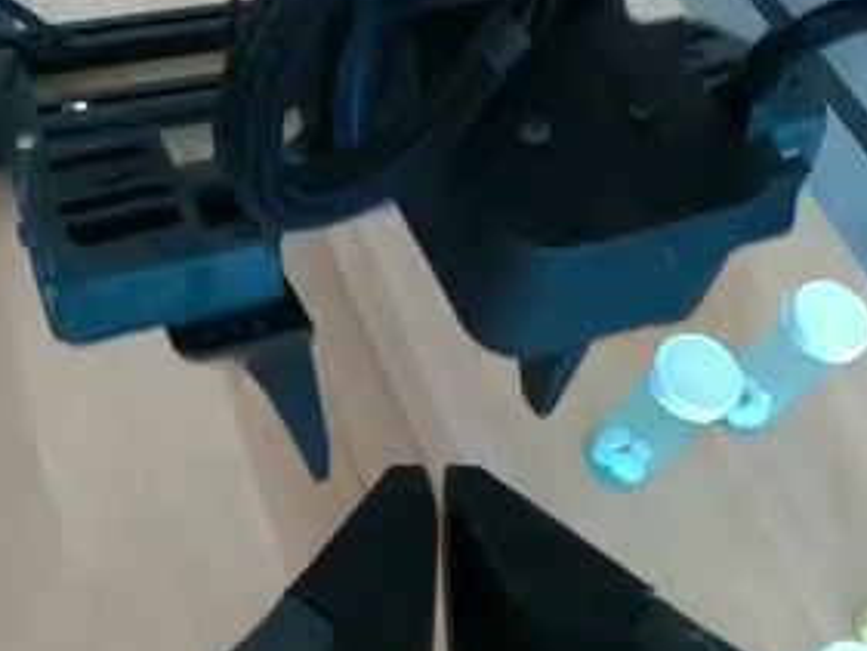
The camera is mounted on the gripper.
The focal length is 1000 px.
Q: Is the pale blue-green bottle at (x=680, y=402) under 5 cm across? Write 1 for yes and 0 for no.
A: 1
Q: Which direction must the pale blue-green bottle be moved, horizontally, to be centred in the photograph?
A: Left
